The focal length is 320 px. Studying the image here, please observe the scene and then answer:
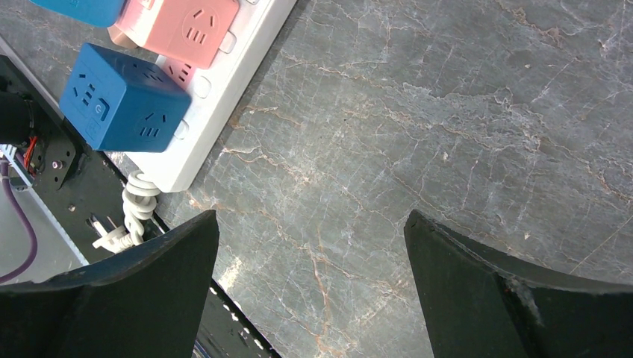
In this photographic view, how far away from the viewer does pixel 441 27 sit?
0.221 m

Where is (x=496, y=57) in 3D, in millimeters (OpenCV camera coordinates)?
(119, -81, 210)

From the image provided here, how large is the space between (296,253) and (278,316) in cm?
6.4

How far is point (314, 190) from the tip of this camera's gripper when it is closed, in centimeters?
11.7

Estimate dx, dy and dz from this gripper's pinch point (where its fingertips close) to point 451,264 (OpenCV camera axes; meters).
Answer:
(0.044, 0.009, -0.050)

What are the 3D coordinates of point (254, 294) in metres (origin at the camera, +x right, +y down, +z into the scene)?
(-0.055, 0.106, 0.297)

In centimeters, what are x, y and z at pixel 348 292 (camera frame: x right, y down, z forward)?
(2.7, 9.1, 26.1)

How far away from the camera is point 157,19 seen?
0.204m

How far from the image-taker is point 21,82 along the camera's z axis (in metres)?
0.399

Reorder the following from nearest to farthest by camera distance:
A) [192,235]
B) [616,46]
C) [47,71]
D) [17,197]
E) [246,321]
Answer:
[192,235] → [616,46] → [246,321] → [47,71] → [17,197]

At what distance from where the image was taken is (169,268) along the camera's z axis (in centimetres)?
9.8

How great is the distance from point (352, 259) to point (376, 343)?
69mm

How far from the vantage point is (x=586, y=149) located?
195 mm

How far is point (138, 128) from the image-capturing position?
246mm

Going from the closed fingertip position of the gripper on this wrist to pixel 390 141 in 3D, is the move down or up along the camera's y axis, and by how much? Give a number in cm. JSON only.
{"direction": "up", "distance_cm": 4.6}

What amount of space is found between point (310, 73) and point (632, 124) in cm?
20.9

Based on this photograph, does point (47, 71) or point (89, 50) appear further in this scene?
point (47, 71)

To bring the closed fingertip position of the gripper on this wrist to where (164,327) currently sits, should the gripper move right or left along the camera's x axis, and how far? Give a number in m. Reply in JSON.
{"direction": "left", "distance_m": 0.043}

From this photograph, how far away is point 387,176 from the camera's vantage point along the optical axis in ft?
0.796

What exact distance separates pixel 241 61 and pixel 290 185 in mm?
107

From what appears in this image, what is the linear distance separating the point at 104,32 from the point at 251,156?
0.764ft

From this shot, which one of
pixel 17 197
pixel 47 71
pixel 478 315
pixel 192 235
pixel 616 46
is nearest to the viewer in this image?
pixel 478 315

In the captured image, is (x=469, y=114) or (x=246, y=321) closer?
(x=469, y=114)

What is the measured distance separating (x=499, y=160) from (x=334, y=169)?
0.116 m

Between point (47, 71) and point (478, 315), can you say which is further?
point (47, 71)

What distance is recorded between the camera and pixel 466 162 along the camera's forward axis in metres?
0.221

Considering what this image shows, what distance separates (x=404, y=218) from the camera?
24.0cm
